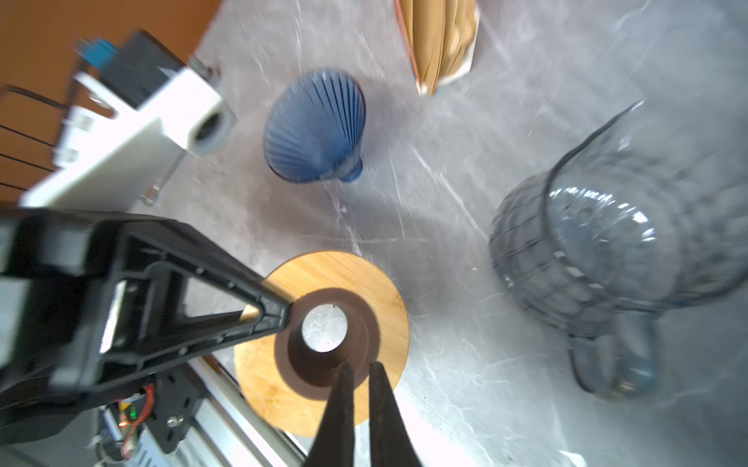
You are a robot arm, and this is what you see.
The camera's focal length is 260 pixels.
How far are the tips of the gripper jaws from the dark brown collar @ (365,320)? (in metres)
The fingertips are 0.061 metres from the dark brown collar @ (365,320).
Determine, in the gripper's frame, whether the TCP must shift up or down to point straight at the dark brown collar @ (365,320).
For pointing at the dark brown collar @ (365,320), the required vertical shift in the end effector's frame is down.
